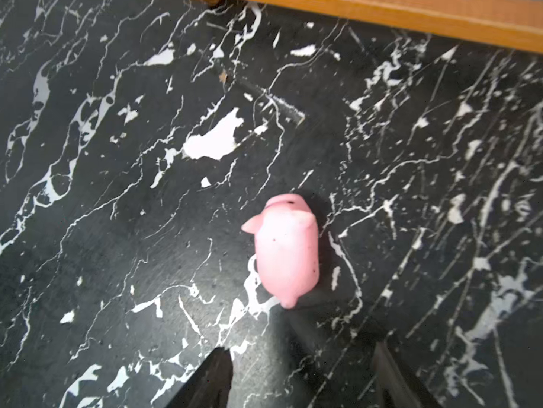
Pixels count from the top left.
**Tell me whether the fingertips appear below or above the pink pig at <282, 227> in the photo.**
below

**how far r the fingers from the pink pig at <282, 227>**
4.8 centimeters

